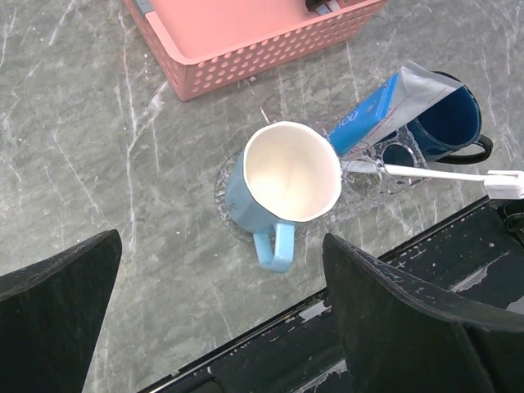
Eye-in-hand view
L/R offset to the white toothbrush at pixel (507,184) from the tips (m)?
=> 0.22 m right.
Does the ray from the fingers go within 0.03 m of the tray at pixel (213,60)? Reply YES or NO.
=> NO.
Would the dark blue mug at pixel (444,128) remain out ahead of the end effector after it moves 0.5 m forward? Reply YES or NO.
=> NO.
